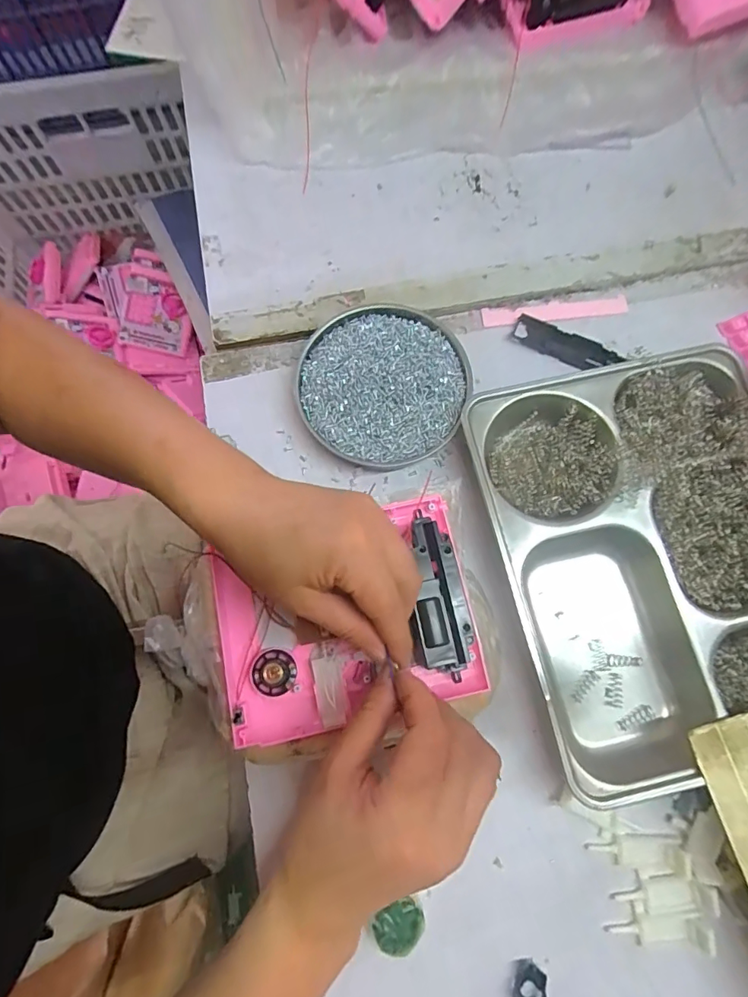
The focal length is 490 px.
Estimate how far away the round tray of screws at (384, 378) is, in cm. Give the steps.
Edges: (296, 387), (472, 387)
Physical size ~ 14.0 cm
Apparent size = 472 - 296 = 176 px
Distance = focal length * physical size / apparent size = 490 * 14.0 / 176 = 39.0 cm
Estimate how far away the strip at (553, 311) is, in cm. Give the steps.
Edges: (481, 318), (627, 304)
Physical size ~ 12.6 cm
Apparent size = sqrt((627 - 481)**2 + (318 - 304)**2) = 147 px
Distance = focal length * physical size / apparent size = 490 * 12.6 / 147 = 42.0 cm
